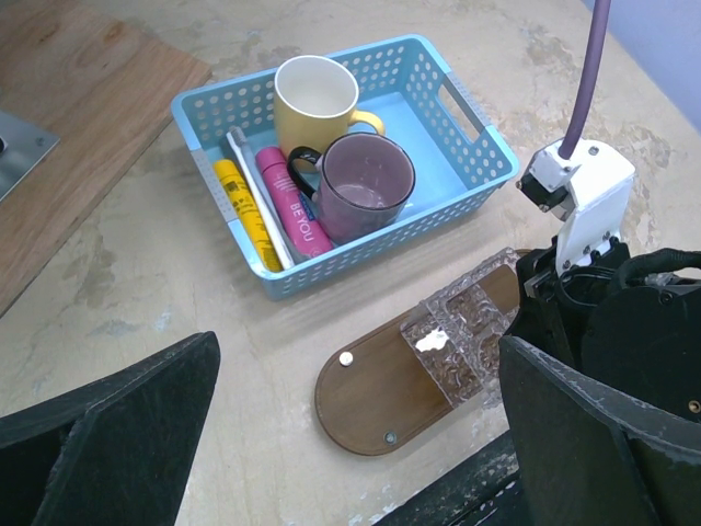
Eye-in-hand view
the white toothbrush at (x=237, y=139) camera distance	49 cm
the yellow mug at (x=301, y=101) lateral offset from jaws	7 cm to the left
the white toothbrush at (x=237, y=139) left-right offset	14 cm to the left
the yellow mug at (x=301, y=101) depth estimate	47 cm
